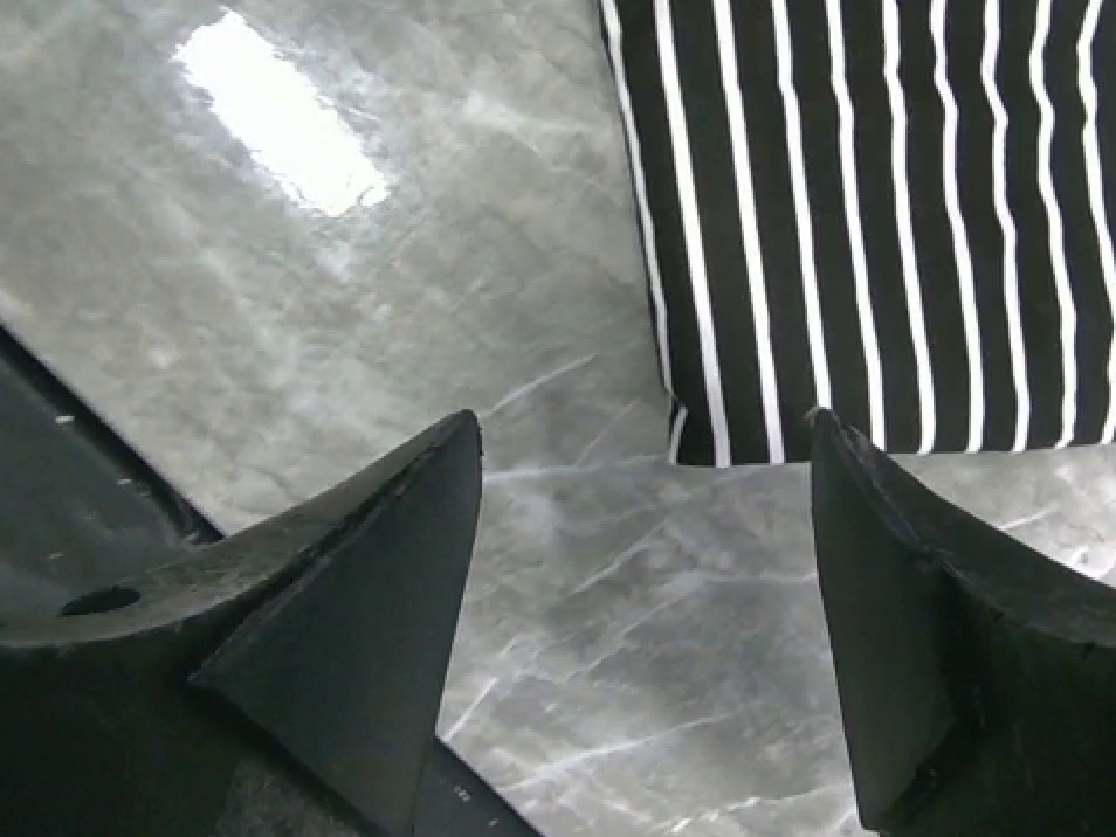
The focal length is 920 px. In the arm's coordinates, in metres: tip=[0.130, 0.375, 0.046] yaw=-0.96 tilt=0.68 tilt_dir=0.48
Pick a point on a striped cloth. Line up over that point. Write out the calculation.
Striped cloth: at (1007, 61)
Spot straight below the gripper: (629, 382)
Error right in the image ≈ 0.073 m
Error up in the image ≈ 0.062 m
Image right, in the arm's axes = (cos(yaw), sin(yaw)) = (cos(-0.96), sin(-0.96)) = (0.574, -0.819)
Image up, in the arm's axes = (-sin(yaw), cos(yaw)) = (0.819, 0.574)
Move = error right × image right + error up × image up = 0.073 × (0.574, -0.819) + 0.062 × (0.819, 0.574) = (0.093, -0.024) m
Goal = tip + move = (0.130, 0.375) + (0.093, -0.024) = (0.223, 0.351) m
Distance to move = √(0.093² + (-0.024)²) = 0.096 m
Lined up to begin with (within 0.02 m)? 0.096 ≥ 0.02, so no
